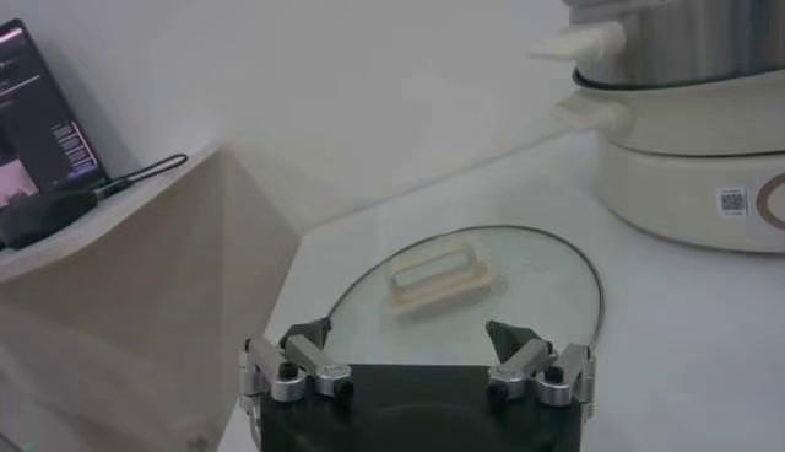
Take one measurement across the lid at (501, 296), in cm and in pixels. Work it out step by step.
Physical size ≈ 27.5 cm
Opposite edges: (344, 296), (602, 296)
Apparent size = 602 − 344 = 258 px
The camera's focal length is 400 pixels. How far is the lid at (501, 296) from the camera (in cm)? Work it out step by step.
Depth = focal length × physical size ÷ apparent size = 400 × 27.5 ÷ 258 = 42.6 cm
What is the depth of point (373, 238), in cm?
58.8
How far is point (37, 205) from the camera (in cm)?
41.5
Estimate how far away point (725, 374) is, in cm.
25.3
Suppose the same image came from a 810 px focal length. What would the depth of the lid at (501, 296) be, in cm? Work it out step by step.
Depth = focal length × physical size ÷ apparent size = 810 × 27.5 ÷ 258 = 86.3 cm
